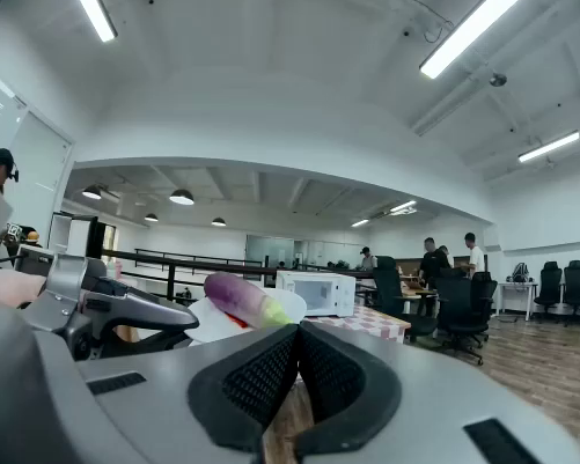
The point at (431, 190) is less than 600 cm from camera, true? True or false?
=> True
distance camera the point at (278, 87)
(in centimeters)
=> Around 217.4 cm
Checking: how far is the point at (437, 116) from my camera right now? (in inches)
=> Around 80.0 in
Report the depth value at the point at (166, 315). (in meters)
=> Around 0.134 m
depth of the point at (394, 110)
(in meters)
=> Around 2.373 m
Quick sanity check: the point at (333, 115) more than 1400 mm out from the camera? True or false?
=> True
